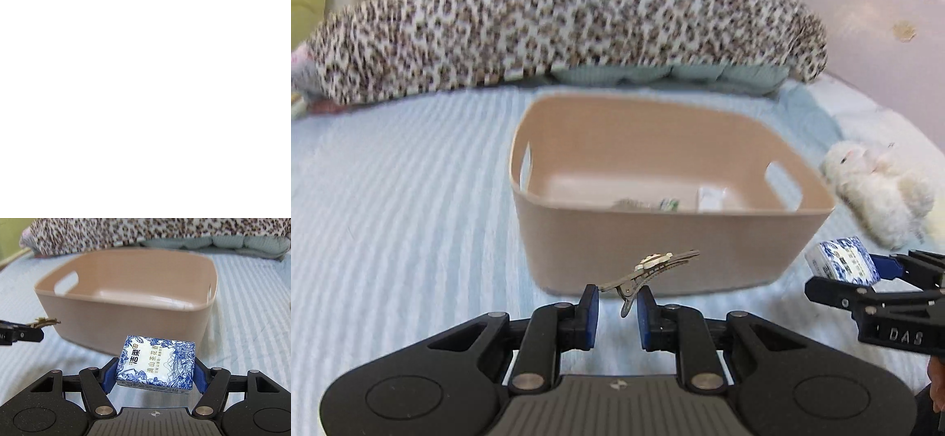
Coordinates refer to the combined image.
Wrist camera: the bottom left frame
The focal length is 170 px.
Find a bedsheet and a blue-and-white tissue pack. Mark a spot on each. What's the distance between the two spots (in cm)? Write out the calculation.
Bedsheet: at (247, 339), depth ~ 28.4 cm
Blue-and-white tissue pack: at (156, 363), depth ~ 12.0 cm
Offset across the image ~ 17.2 cm
Depth offset = 28.4 - 12.0 = 16.4 cm
Distance = sqrt(offset across the image**2 + depth offset**2) = sqrt(17.2**2 + 16.4**2) = 23.8 cm
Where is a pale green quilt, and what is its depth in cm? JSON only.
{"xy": [225, 243], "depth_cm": 61.6}
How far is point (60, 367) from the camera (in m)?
0.27
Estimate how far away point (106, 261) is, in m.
0.36
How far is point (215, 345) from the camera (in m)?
0.28
